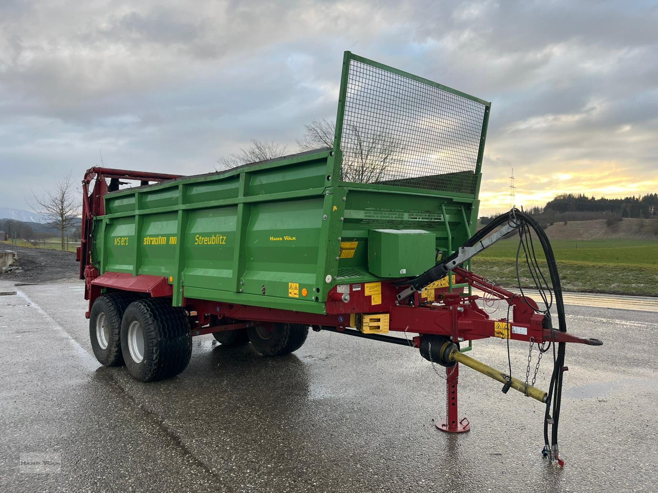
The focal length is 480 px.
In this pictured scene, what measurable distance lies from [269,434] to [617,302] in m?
11.1

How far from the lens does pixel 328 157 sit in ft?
11.6

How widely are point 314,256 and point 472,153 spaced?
2134 mm

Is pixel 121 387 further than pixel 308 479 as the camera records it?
Yes

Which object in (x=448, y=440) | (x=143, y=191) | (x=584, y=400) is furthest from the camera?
(x=143, y=191)

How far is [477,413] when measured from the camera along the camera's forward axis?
4.53m

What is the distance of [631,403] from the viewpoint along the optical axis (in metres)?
4.79

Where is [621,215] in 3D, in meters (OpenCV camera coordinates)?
(30.24, -3.17, 50.09)

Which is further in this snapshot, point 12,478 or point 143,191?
point 143,191

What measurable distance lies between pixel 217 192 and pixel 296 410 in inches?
88.8

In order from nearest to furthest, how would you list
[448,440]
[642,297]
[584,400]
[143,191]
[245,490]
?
1. [245,490]
2. [448,440]
3. [584,400]
4. [143,191]
5. [642,297]

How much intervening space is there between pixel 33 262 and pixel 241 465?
2664 centimetres

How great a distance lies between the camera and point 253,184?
4.37m

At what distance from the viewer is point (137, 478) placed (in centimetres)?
336

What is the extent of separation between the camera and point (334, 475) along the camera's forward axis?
3389 millimetres

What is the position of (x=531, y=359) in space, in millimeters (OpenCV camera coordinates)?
(2763, 1542, 6598)

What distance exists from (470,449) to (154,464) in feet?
7.87

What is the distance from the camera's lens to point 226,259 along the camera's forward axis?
4586 mm

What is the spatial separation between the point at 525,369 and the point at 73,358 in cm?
610

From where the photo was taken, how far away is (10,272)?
880 inches

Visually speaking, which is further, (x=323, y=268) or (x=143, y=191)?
(x=143, y=191)

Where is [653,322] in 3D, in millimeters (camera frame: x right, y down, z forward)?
(6068, 1420, 9070)

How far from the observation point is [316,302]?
3594 millimetres
